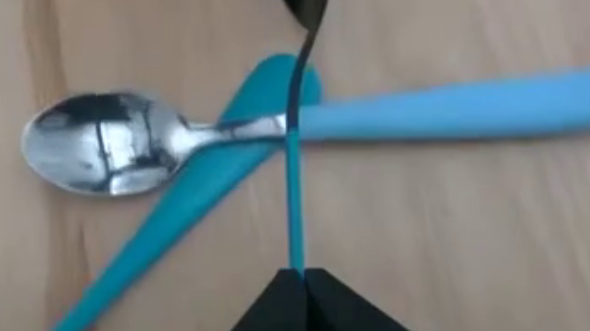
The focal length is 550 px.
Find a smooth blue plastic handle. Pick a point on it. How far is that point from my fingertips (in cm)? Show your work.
Where the fingertips would meet: pixel (298, 289), depth ~ 10.9 cm
Smooth blue plastic handle: pixel (585, 99), depth ~ 13.5 cm
Forward = object depth - fingertip depth = 13.5 - 10.9 = 2.6 cm
Right of the fingertips ~ 7.4 cm
Down from the fingertips ~ -4.3 cm
Total distance = sqrt(forward**2 + right**2 + down**2) = sqrt(2.6**2 + 7.4**2 + (-4.3)**2) = 8.9 cm
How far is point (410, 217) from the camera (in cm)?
14.3
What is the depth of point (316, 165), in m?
0.147
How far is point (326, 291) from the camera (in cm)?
9.3
